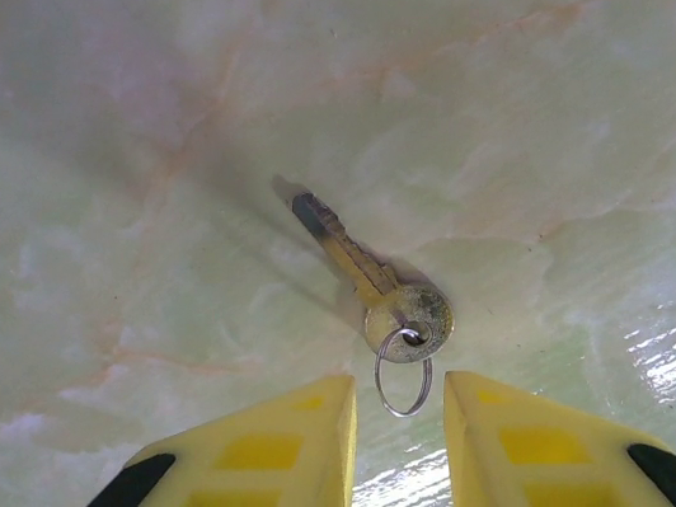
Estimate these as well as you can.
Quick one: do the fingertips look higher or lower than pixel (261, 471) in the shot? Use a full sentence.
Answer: In the shot, the fingertips appear higher than pixel (261, 471).
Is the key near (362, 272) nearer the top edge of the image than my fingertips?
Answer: Yes.
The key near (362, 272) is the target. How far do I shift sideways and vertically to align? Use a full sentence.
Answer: Aiming the tool tip at the key near (362, 272) without moving forward requires 8 millimetres to the left and 14 millimetres up.
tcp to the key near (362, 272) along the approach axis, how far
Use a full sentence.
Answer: The along-axis distance from the fingertips to the key near (362, 272) works out to 20 millimetres.
